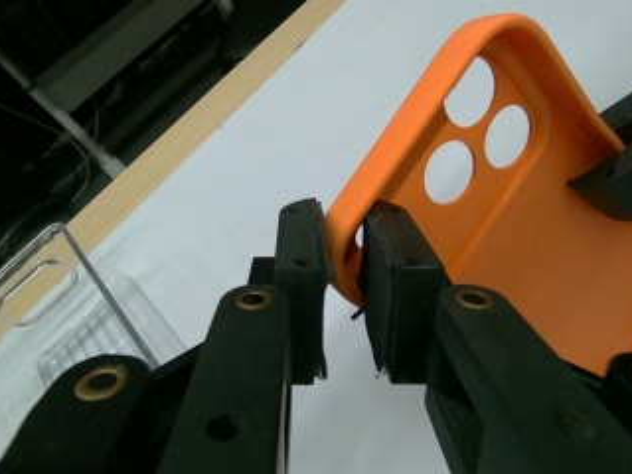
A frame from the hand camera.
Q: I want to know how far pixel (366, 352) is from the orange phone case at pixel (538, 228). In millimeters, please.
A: 143
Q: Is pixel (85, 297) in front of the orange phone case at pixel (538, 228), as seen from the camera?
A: Nope.
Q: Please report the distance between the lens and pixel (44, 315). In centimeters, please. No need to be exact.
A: 34
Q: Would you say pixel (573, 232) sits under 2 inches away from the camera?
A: Nope.
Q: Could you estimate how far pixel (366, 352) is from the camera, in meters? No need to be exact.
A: 0.24
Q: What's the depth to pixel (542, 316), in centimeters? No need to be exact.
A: 14
